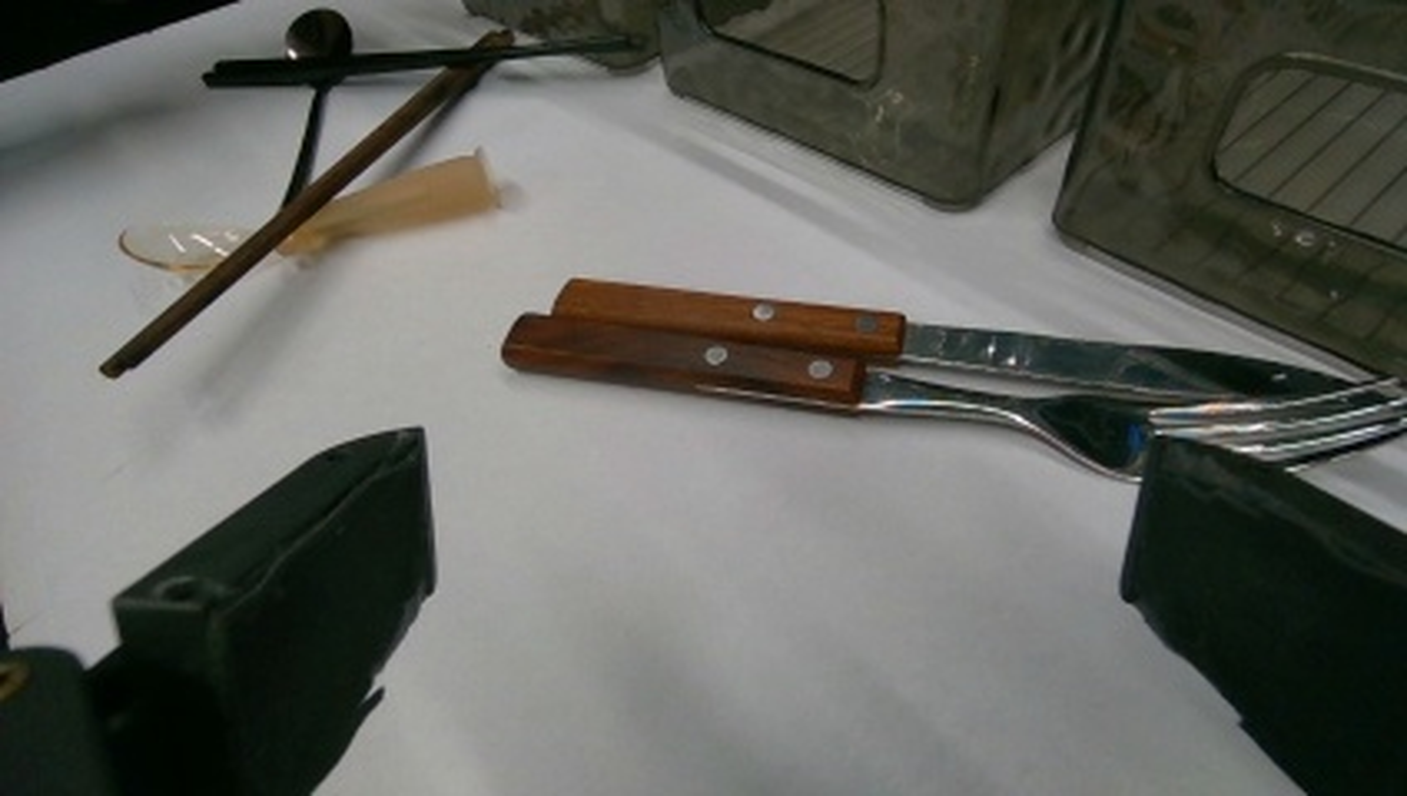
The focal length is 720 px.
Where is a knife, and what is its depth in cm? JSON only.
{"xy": [817, 326], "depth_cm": 18.4}
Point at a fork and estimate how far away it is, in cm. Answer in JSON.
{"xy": [1295, 432], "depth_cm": 15.2}
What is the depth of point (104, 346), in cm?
23.8
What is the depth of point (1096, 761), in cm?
12.2
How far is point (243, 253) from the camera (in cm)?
22.6
